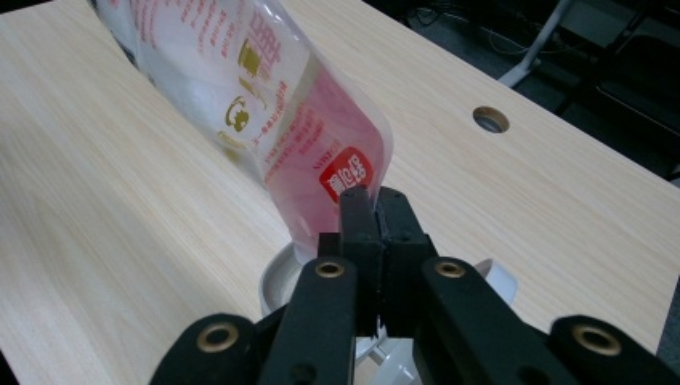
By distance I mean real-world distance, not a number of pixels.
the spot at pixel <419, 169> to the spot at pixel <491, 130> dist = 14 centimetres.
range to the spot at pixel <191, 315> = 28 centimetres.
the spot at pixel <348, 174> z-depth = 13 centimetres.
